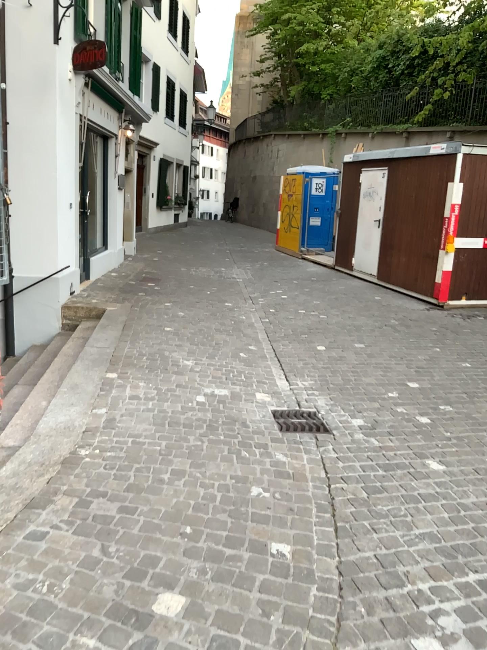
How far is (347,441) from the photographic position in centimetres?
370

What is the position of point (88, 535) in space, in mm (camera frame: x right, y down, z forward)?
(-693, 946, 2420)

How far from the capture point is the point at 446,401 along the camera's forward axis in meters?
4.53

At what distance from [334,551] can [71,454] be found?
61.5 inches

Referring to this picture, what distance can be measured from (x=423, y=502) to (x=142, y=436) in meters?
1.71

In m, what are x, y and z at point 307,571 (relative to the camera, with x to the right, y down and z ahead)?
(0.27, 1.07, 2.36)

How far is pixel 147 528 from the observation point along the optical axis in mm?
2516

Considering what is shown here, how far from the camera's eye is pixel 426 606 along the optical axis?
2.18m

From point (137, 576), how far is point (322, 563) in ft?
2.65

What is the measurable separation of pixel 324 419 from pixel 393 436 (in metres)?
0.53

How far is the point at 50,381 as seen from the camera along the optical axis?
14.5 feet

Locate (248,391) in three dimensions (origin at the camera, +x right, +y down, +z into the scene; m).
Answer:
(0.03, 0.57, 4.54)

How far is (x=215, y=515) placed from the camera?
2.67 metres

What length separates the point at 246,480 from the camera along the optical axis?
10.0ft

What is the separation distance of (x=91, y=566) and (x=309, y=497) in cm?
121

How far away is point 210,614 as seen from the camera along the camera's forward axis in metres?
2.05

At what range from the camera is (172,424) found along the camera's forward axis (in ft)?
12.1
